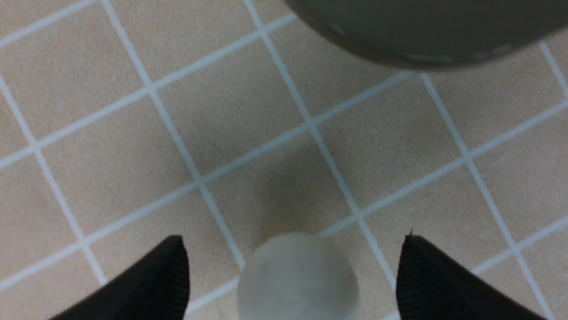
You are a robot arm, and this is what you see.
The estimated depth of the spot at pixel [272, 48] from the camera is 6.1 inches.
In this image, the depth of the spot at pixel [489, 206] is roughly 6.2 inches.
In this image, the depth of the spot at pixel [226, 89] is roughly 6.0 inches.
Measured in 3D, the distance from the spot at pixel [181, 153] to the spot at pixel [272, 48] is 2.1 inches.
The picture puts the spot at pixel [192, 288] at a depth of 5.8 inches.
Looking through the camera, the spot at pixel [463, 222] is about 6.1 inches away.
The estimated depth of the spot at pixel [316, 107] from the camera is 6.1 inches.
